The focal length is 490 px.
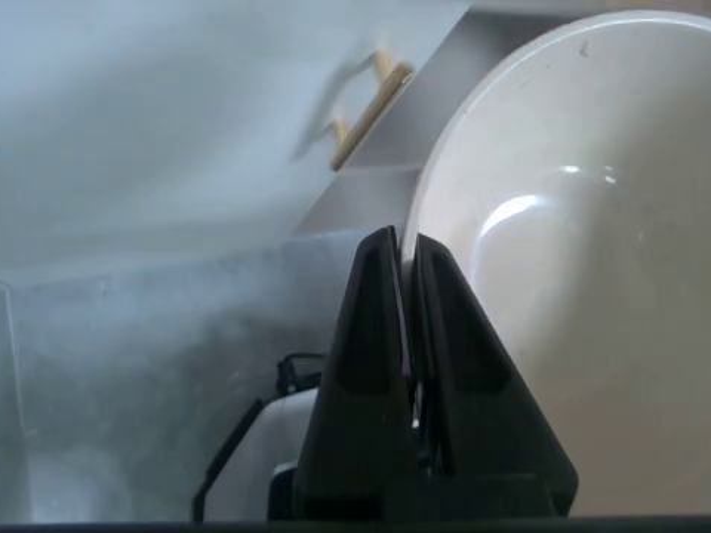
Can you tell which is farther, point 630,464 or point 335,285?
point 335,285

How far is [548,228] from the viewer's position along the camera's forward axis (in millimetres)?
176

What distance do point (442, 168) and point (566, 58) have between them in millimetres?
50

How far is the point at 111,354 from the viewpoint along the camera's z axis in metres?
0.819

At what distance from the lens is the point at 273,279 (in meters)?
0.928

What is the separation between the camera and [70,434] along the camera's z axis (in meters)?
0.785

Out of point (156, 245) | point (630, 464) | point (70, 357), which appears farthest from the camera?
point (70, 357)

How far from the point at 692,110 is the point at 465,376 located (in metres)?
0.129

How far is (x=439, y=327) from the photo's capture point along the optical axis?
93 millimetres

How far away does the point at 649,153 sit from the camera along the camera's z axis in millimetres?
163

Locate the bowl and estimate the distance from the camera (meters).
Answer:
(636, 267), 0.176 meters

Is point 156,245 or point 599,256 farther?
point 156,245

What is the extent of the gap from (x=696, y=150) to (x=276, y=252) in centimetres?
82.4

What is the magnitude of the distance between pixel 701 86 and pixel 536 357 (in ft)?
0.332

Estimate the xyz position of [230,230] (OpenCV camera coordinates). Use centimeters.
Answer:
(-16.3, -4.7, 63.6)

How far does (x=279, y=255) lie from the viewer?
0.938 metres

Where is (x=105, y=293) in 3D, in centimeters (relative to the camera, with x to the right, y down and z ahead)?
(-42.3, 4.7, 82.4)

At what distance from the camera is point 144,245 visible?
612 mm
